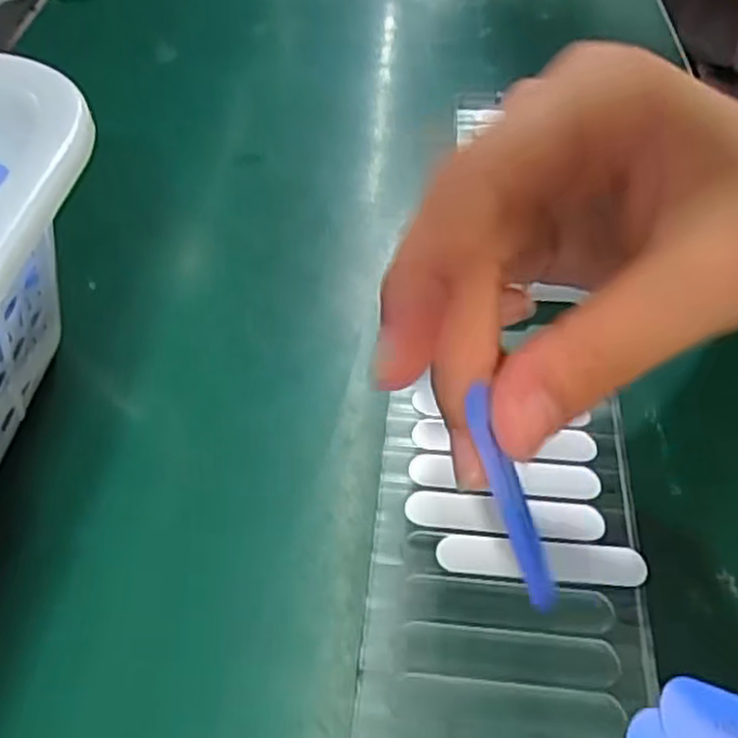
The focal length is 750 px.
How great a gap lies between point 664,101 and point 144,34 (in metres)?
0.327

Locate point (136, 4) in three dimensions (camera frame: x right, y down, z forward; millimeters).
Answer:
(-130, -205, 413)

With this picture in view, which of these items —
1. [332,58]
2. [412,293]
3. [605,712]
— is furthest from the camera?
[332,58]

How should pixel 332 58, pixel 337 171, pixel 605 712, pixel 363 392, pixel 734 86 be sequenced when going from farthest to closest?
pixel 734 86 → pixel 332 58 → pixel 337 171 → pixel 363 392 → pixel 605 712

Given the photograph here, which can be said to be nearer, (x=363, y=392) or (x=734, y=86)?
(x=363, y=392)

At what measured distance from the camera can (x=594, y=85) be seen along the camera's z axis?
144 mm

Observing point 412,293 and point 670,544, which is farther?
point 670,544

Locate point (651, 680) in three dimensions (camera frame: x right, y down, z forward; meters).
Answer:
(0.065, 0.071, 0.173)

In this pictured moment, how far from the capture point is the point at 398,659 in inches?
6.99

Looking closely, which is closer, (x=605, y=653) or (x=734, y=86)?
(x=605, y=653)

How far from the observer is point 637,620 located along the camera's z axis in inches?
7.13

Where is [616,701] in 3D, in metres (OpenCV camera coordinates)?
(0.056, 0.074, 0.170)

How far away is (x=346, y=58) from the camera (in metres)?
0.379

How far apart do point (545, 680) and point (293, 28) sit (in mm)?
348

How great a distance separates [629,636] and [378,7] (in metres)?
0.355

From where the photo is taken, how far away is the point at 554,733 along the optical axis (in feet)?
0.546

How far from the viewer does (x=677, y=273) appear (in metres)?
0.147

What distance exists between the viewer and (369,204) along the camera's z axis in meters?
0.302

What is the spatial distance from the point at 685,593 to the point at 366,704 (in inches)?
3.46

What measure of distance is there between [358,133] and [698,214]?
0.688 ft

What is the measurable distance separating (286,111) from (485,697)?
0.266 metres

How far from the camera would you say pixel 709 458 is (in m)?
0.217

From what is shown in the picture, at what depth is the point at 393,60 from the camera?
374mm
